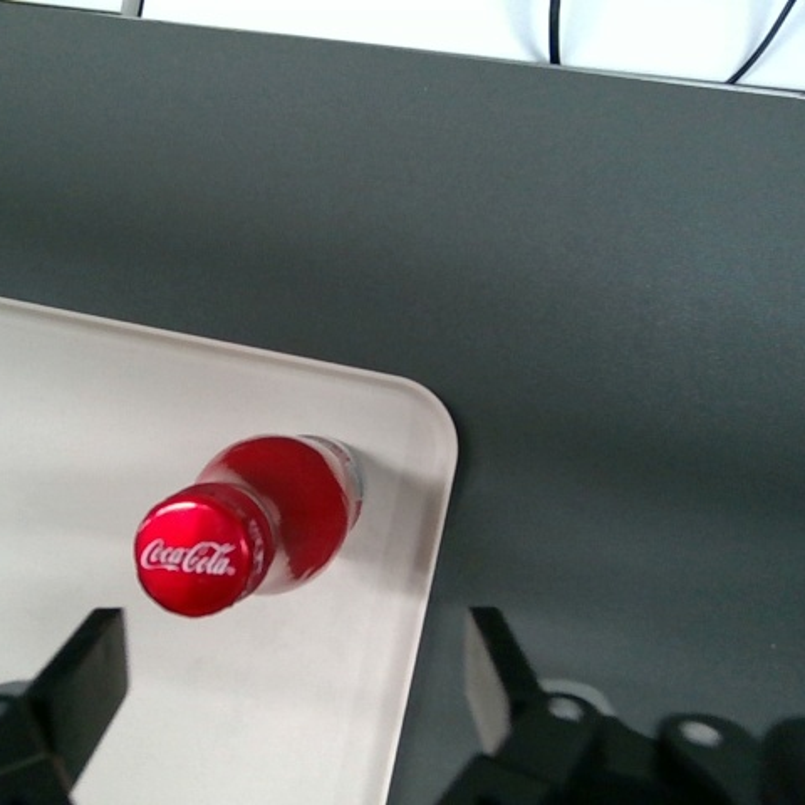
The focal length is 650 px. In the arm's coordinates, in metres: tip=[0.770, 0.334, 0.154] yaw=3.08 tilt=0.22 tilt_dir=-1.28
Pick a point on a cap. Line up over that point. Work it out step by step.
Cap: pixel (205, 544)
Going straight down, the gripper lands at: (312, 584)
Gap right in the picture ~ -0.017 m
Gap up in the picture ~ 0.021 m
Picture right, in the arm's axes = (cos(yaw), sin(yaw)) = (cos(3.08), sin(3.08)) = (-0.998, 0.062)
Picture up, in the arm's axes = (-sin(yaw), cos(yaw)) = (-0.062, -0.998)
Move = gap right * picture right + gap up * picture up = -0.017 * (-0.998, 0.062) + 0.021 * (-0.062, -0.998) = (0.016, -0.022) m
New position = tip + move = (0.770, 0.334) + (0.016, -0.022) = (0.786, 0.312) m
Distance to move = sqrt(0.016**2 + (-0.022)**2) = 0.027 m
Lined up to begin with (within 0.02 m)? 0.027 >= 0.02, so no
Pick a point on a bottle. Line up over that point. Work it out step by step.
Bottle: pixel (238, 557)
Going straight down, the gripper lands at: (312, 584)
Gap right in the picture ~ -0.010 m
Gap up in the picture ~ 0.017 m
Picture right, in the arm's axes = (cos(yaw), sin(yaw)) = (cos(3.08), sin(3.08)) = (-0.998, 0.062)
Picture up, in the arm's axes = (-sin(yaw), cos(yaw)) = (-0.062, -0.998)
Move = gap right * picture right + gap up * picture up = -0.010 * (-0.998, 0.062) + 0.017 * (-0.062, -0.998) = (0.009, -0.018) m
New position = tip + move = (0.770, 0.334) + (0.009, -0.018) = (0.779, 0.316) m
Distance to move = sqrt(0.009**2 + (-0.018)**2) = 0.02012 m
Lined up to begin with (within 0.02 m)? 0.02012 >= 0.02, so no
